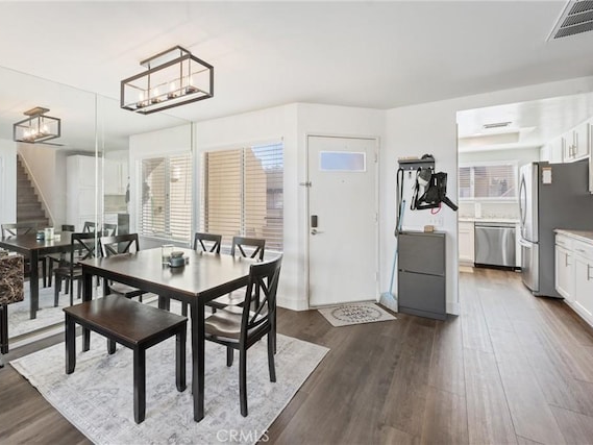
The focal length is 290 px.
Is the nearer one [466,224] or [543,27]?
[543,27]

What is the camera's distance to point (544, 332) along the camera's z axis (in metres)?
3.07

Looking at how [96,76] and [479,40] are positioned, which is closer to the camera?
[479,40]

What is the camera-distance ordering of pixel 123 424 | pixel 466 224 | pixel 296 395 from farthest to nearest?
pixel 466 224, pixel 296 395, pixel 123 424

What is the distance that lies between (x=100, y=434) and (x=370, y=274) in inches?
125

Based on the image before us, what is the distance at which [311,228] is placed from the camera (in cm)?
367

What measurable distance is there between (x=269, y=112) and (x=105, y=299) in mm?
2839

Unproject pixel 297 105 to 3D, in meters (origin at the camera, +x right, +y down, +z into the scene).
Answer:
(0.01, -1.45, 3.58)

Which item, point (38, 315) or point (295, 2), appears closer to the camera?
point (295, 2)

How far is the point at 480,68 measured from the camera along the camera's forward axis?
8.99 feet

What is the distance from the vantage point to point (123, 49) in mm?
2276

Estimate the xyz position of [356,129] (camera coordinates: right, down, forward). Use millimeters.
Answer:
(784, -1218, 3813)

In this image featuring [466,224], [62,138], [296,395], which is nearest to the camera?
[296,395]

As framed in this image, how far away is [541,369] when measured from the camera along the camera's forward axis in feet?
7.90

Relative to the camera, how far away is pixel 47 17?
1858 mm

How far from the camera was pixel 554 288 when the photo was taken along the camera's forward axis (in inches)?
161

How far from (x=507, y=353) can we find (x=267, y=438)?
7.48ft

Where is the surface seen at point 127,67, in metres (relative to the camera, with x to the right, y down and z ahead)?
(-1.57, -1.44, 2.61)

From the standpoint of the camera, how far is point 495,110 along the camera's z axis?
3683 millimetres

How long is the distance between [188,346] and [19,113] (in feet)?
9.93

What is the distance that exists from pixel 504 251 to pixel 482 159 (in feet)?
6.61

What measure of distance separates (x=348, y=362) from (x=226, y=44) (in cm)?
276

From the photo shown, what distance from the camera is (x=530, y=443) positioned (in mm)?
1664
